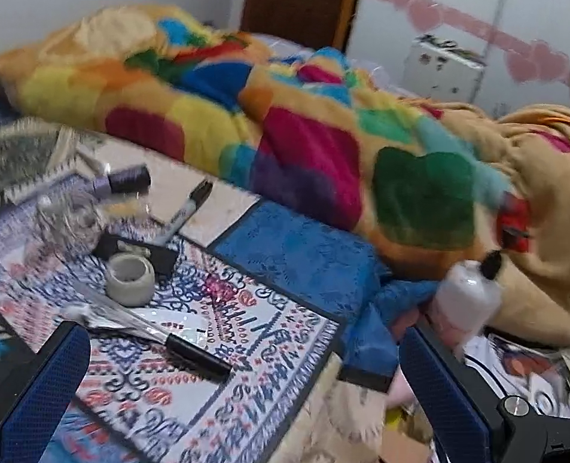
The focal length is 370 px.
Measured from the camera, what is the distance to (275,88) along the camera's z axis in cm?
50.3

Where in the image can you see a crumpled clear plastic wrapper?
(69, 219)

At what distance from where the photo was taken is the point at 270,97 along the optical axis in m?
0.495

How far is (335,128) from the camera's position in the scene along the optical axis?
47.1 cm

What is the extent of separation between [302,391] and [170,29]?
2.612 feet

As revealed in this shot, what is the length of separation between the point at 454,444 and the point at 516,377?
0.422 m

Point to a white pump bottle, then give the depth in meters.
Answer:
(468,301), 0.346 meters

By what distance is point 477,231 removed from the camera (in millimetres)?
423

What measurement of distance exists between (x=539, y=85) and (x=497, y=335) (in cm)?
192.1

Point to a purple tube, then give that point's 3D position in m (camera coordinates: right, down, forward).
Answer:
(124,180), at (-0.158, -0.051, 0.340)

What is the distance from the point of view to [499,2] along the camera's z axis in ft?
4.838

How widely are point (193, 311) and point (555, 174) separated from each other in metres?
0.530

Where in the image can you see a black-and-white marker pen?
(187, 349)

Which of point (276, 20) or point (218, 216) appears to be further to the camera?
point (276, 20)

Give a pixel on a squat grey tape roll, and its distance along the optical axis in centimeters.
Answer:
(130, 279), 26.7 centimeters

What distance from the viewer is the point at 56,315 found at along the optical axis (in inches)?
9.00

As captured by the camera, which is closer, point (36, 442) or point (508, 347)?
point (36, 442)

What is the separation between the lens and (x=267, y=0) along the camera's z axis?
2.411 meters

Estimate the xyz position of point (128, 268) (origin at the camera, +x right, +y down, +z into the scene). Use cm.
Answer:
(-11.9, 2.9, 26.4)

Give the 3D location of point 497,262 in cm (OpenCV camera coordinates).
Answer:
(22.0, 3.3, 33.5)

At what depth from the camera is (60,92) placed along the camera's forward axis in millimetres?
489

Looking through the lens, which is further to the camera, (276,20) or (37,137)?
(276,20)

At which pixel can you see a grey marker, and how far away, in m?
(190, 206), 0.359 m
